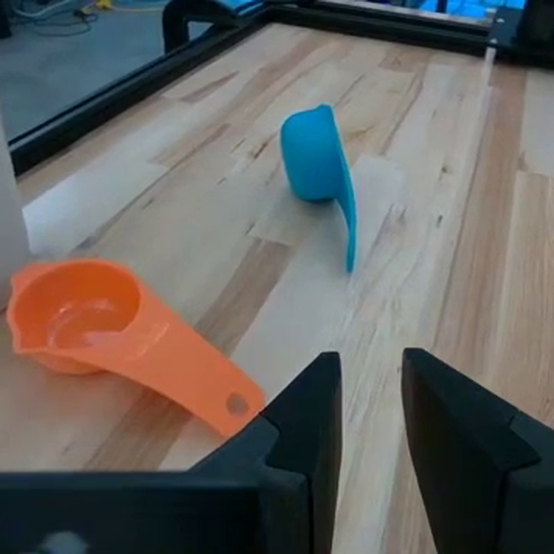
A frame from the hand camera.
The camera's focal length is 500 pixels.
Which edge of the image, right or left, should be trimmed inward to remove the orange cup @ (93, 325) while keeping the light blue cup @ (317, 171)?
left

If the wrist camera were aimed at the orange cup @ (93, 325), which way should it pan to aim at the light blue cup @ (317, 171), left or right?
right

